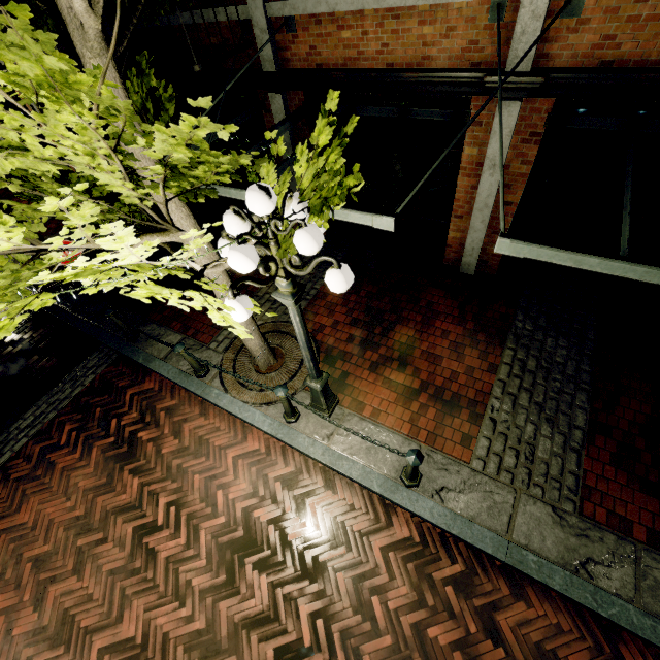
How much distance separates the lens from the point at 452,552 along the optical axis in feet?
13.3

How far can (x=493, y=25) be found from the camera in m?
4.15

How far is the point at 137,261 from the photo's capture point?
246 cm

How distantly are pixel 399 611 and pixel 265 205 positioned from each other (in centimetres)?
454

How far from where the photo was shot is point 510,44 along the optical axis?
420 centimetres

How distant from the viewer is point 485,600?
3744 mm

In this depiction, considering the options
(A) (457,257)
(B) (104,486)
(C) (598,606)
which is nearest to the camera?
(C) (598,606)

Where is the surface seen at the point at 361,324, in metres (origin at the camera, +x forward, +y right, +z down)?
(6.36, 0.61, -0.11)

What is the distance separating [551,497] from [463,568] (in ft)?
4.67

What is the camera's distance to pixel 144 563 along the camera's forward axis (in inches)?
173

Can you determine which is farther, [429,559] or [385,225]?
[429,559]

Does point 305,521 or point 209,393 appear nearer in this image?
point 305,521

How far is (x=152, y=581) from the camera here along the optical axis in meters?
4.27

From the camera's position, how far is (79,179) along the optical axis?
187 inches

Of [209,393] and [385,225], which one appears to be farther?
[209,393]

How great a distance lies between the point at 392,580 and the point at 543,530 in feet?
6.28

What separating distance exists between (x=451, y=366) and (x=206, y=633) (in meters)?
4.85

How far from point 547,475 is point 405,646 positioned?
104 inches

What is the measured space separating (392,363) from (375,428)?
1218 millimetres

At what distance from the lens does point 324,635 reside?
3730mm

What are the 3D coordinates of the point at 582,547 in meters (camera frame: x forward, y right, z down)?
(3.82, 2.92, 2.51)

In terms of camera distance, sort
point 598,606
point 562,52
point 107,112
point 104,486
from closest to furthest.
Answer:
point 107,112
point 598,606
point 562,52
point 104,486

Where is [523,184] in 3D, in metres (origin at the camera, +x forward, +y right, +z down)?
(5.28, 3.09, -2.33)
